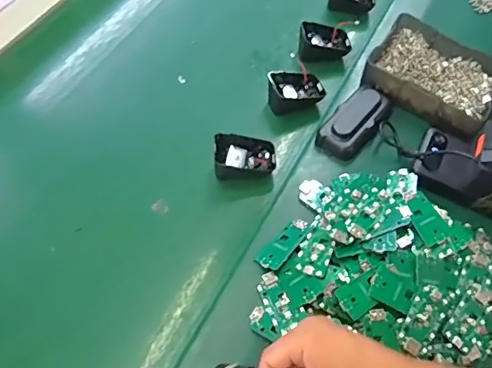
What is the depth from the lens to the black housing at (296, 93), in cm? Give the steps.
Opposite edges: (268, 93), (326, 93)
Real size across the line of sight ~ 7.2 cm
Size in the image = 326 - 268 = 58 px
Focal length ~ 490 px
Distance = focal length * real size / size in the image = 490 * 7.2 / 58 = 60.8 cm
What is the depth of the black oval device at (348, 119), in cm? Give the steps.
Opposite edges: (380, 93), (326, 154)
Real size across the line of sight ~ 9.7 cm
Size in the image = sqrt((380 - 326)**2 + (154 - 93)**2) = 81 px
Distance = focal length * real size / size in the image = 490 * 9.7 / 81 = 58.7 cm
